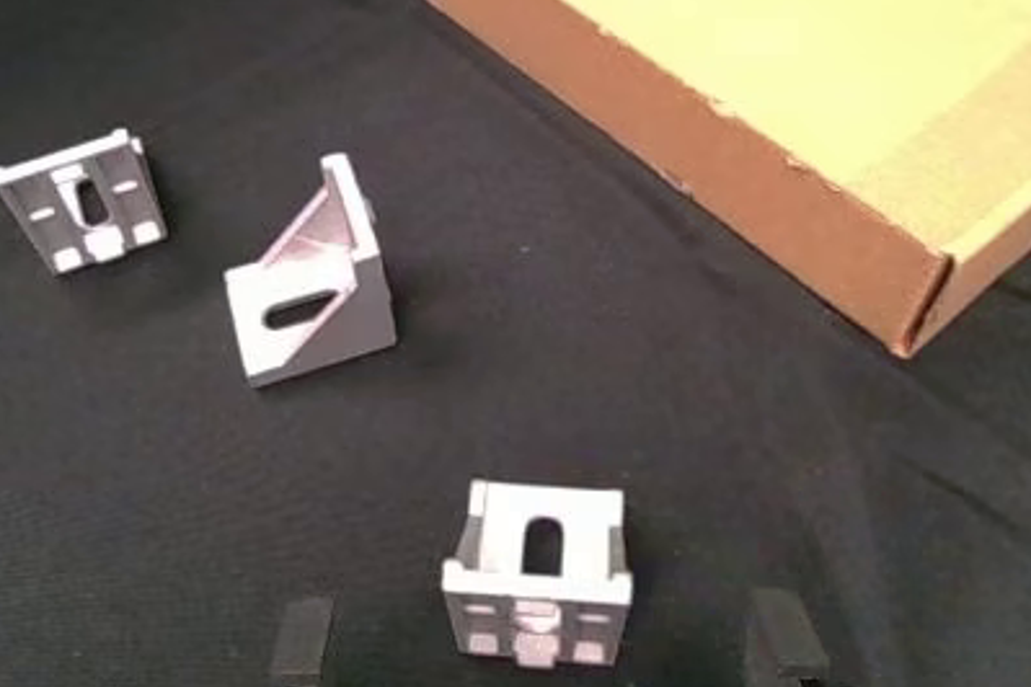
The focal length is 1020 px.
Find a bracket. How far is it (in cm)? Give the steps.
Position in the image: (86, 200)
Endpoints: (21, 224), (152, 182)
Apparent size = sqrt((152 - 21)^2 + (224 - 182)^2) = 138 px
True size ≈ 3.5 cm
Depth = focal length * true size / apparent size = 1020 * 3.5 / 138 = 25.9 cm
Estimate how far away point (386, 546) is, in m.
0.238
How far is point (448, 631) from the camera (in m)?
0.225
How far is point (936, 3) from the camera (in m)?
0.341
